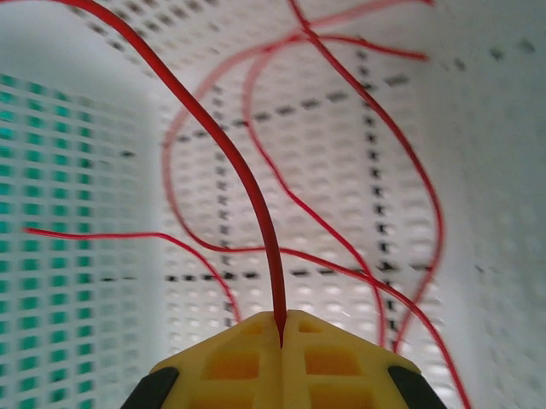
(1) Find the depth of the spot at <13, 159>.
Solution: 18.8 cm
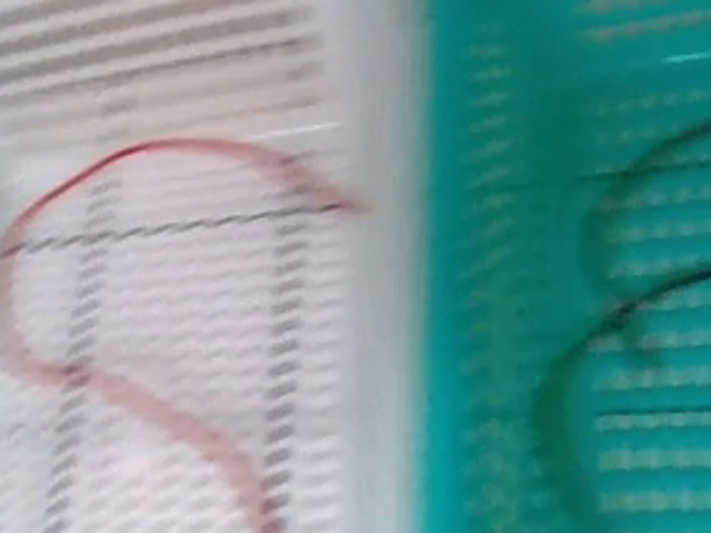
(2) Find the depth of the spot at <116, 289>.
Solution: 45.0 cm
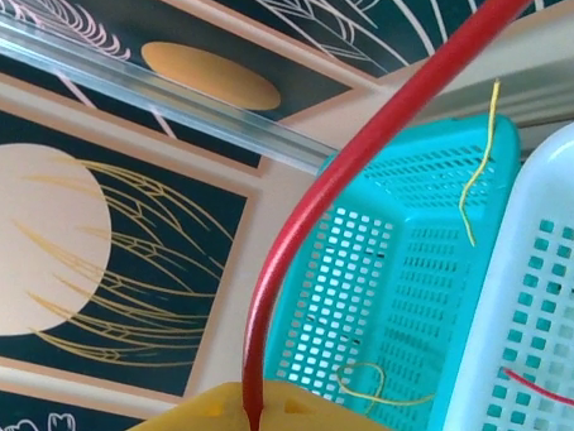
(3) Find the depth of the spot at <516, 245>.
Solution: 28.6 cm
